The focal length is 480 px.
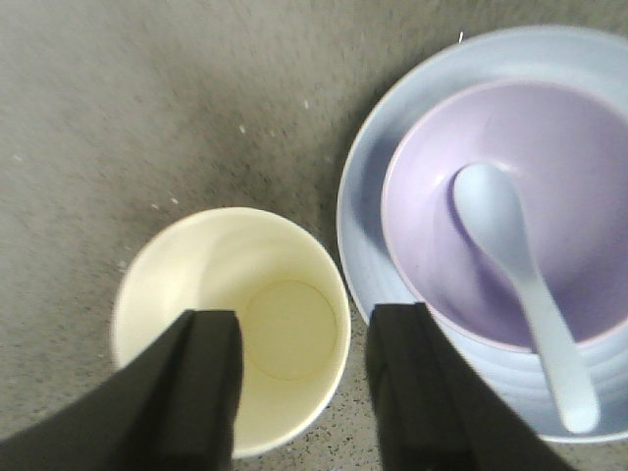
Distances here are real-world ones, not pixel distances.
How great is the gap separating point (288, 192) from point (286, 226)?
13.3 cm

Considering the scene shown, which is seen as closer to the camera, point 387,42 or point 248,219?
point 248,219

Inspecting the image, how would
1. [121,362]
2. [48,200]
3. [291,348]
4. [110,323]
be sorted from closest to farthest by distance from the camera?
[121,362], [291,348], [110,323], [48,200]

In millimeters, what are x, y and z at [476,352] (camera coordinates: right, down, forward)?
(97, 77, 274)

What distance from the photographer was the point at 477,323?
0.809ft

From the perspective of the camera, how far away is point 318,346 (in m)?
0.273

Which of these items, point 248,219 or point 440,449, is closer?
point 440,449

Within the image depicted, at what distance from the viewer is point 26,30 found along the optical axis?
1.309 feet

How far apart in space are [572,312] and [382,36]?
0.708 feet

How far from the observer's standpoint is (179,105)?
0.357 m

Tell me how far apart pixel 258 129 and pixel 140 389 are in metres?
0.278

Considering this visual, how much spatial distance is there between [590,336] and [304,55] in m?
0.249

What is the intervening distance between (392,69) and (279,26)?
0.301 feet

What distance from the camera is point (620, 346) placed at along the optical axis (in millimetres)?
266

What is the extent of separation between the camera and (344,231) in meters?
0.288

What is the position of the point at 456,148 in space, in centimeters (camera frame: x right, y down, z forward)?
(9.2, -4.1, 29.1)

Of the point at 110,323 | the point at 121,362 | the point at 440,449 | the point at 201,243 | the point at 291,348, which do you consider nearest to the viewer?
the point at 440,449

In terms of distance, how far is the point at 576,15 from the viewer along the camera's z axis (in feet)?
1.074

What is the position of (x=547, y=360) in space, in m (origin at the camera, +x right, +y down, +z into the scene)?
(0.107, 0.063, 0.215)

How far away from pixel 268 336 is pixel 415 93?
173mm

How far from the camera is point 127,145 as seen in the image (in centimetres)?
35.6

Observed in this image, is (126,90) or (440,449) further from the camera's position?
(126,90)

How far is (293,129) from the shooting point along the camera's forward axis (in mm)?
335
